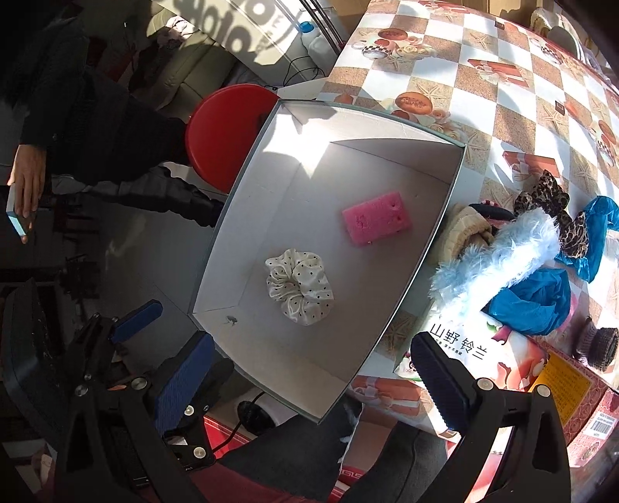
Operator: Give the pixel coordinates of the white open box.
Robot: (248, 217)
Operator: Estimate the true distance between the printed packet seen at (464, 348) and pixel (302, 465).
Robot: 0.274 m
